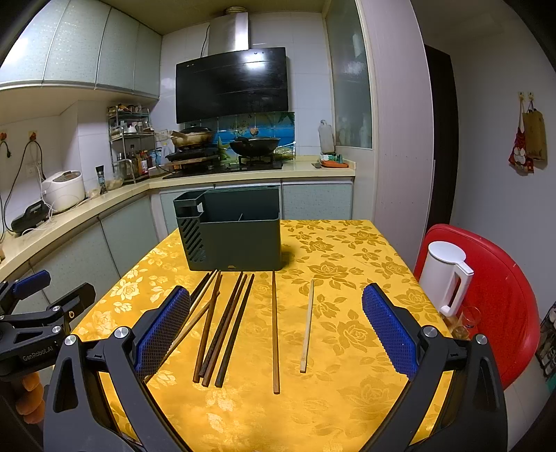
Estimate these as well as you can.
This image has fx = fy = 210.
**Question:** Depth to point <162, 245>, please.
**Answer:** 570 mm.

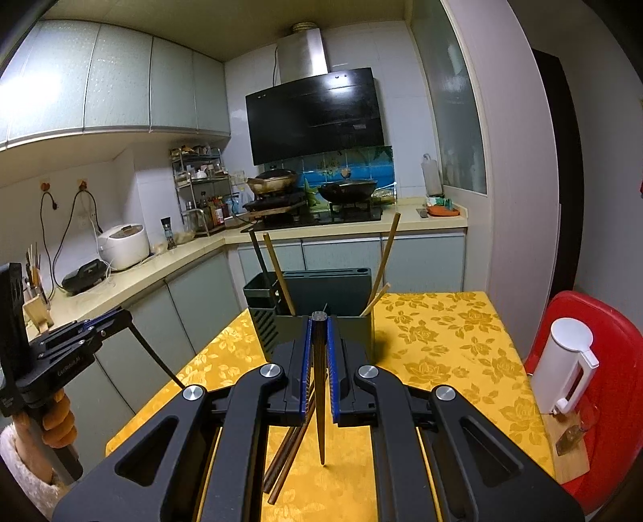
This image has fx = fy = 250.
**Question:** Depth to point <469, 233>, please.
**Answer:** 888 mm.

